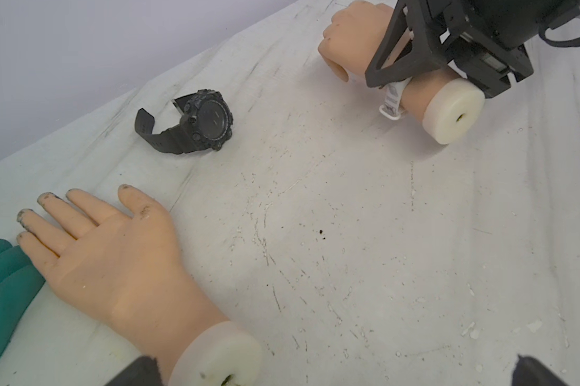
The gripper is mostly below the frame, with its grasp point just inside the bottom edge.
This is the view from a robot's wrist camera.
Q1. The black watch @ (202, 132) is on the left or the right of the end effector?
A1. left

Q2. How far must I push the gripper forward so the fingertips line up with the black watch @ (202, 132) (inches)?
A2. 10.4 inches

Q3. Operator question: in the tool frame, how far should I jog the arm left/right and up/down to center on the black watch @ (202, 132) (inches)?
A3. 5.2 inches to the left and 1.2 inches down

